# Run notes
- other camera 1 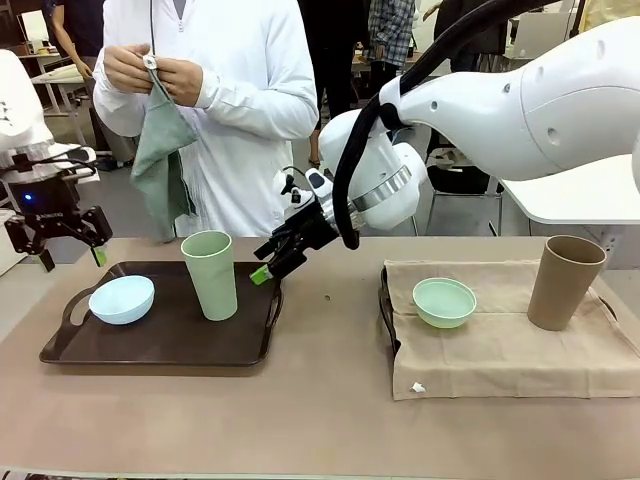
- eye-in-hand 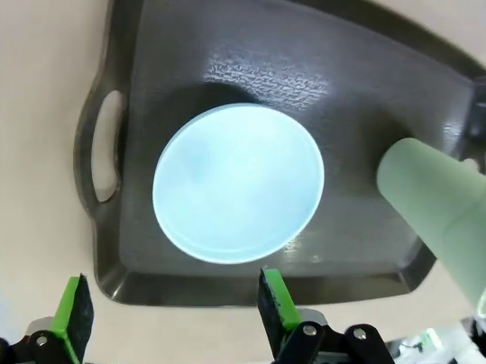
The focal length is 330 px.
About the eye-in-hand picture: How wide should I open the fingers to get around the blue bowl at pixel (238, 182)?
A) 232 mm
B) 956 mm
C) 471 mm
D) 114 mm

D

